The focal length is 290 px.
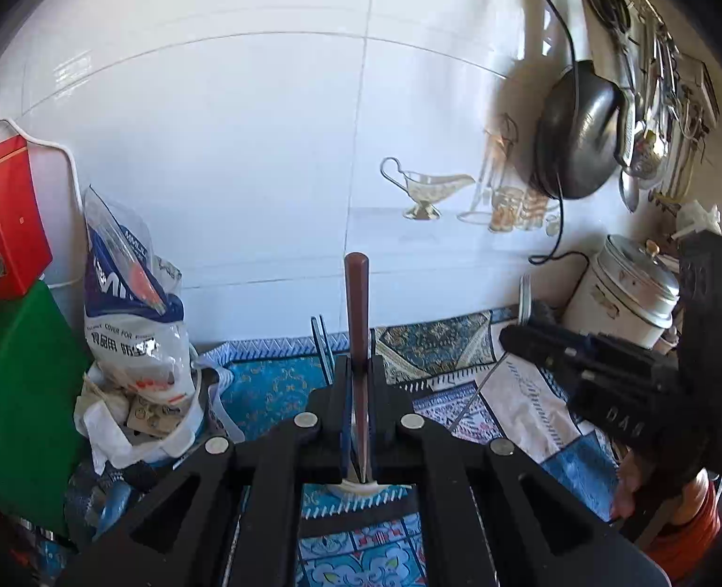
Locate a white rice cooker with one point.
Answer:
(629, 295)

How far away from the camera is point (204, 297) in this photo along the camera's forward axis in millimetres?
342

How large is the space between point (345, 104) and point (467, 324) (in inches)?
16.24

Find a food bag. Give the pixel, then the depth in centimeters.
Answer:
(126, 309), 20.0 centimeters

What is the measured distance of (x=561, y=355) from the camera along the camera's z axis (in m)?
0.122

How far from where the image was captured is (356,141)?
27.6 centimetres

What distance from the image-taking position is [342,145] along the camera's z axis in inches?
10.84

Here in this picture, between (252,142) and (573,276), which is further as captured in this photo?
(573,276)

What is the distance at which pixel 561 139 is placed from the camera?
0.254 meters

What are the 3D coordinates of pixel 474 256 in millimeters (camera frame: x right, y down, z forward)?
(177, -58, 423)

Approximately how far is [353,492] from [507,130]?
460 mm

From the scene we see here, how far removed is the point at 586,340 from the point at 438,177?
10.09 inches

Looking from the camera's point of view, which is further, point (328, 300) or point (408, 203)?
point (328, 300)

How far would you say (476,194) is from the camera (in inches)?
13.96

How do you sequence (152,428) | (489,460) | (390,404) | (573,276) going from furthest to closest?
1. (573,276)
2. (152,428)
3. (390,404)
4. (489,460)

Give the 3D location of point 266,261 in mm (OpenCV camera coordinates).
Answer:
(-115, -39, 338)

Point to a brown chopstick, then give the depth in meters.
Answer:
(357, 309), 0.100 meters

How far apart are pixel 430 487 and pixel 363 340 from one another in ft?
0.207

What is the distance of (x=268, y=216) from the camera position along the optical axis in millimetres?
304

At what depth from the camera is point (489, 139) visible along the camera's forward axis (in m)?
0.305
